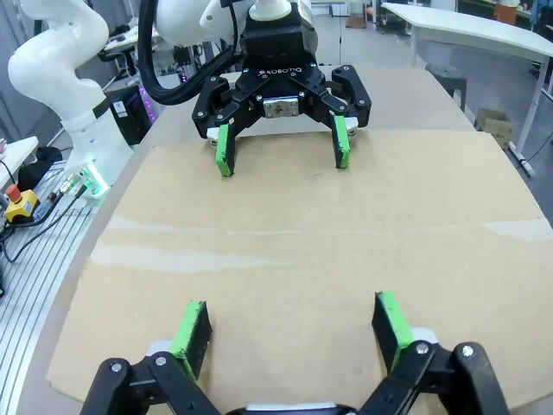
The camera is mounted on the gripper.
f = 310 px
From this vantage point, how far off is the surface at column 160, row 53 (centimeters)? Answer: 186.6 centimeters
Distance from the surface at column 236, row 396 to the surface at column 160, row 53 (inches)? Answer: 88.9 inches
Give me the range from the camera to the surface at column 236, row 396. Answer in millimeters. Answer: 132 millimeters
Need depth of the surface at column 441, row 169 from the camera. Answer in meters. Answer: 0.229 meters
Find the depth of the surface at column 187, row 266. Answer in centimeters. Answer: 18.8 centimeters
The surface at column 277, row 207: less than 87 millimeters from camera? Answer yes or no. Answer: No
